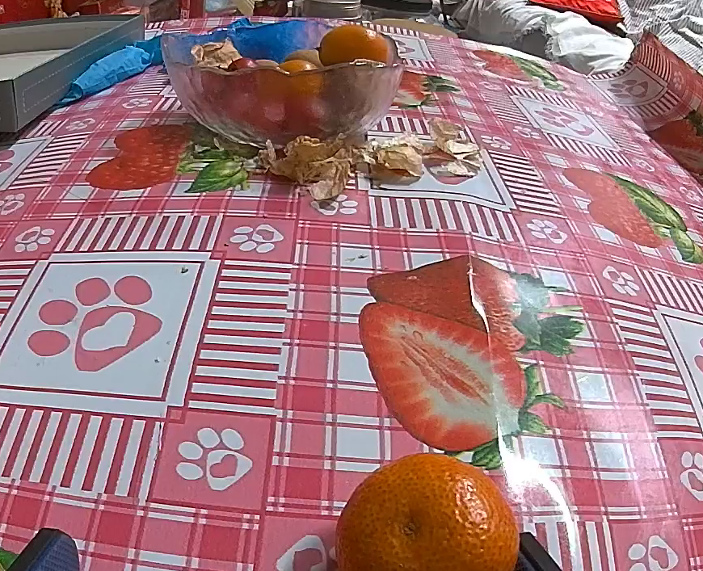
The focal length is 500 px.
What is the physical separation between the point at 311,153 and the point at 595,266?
6.5cm

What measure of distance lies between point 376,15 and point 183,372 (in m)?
0.301

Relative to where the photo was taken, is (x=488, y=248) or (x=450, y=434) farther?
(x=488, y=248)

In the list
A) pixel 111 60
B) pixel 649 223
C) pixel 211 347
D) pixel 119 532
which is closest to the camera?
pixel 119 532

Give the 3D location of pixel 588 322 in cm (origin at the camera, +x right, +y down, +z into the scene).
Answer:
(4.4, 0.5, 8.6)

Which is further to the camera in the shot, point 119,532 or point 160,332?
point 160,332

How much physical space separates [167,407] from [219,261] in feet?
0.104

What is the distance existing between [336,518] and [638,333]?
0.226ft

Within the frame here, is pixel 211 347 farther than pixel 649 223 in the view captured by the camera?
No

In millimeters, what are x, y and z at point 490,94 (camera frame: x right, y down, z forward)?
(54, -74, 177)

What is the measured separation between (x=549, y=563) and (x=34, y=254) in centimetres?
10.0

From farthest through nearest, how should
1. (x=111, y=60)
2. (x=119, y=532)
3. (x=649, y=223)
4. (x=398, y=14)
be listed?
(x=398, y=14), (x=111, y=60), (x=649, y=223), (x=119, y=532)

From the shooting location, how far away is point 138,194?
0.338ft

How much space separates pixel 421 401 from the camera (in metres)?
0.069

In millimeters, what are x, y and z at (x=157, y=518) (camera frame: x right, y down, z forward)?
(-23, 27, 51)

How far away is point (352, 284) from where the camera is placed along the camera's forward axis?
3.36 inches

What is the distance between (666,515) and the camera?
58 millimetres

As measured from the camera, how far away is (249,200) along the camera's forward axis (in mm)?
103

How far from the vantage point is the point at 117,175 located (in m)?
0.109

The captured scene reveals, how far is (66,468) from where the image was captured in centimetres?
5.4

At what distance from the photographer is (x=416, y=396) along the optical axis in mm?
69

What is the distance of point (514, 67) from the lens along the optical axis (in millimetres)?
217

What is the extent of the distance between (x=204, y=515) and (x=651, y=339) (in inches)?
3.36
